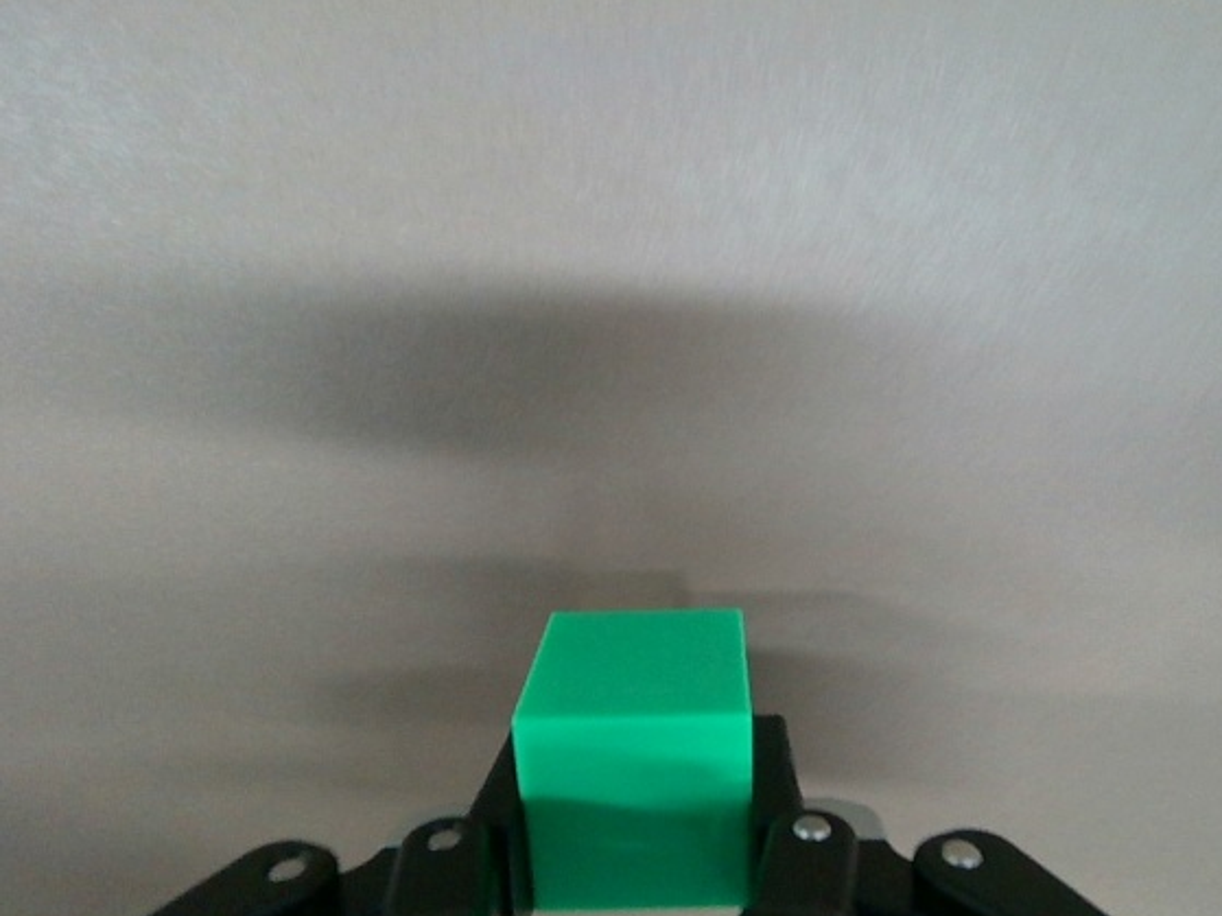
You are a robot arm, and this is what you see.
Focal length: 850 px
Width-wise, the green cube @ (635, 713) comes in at 3.4 cm.
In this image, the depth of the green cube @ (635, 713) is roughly 12.1 cm.
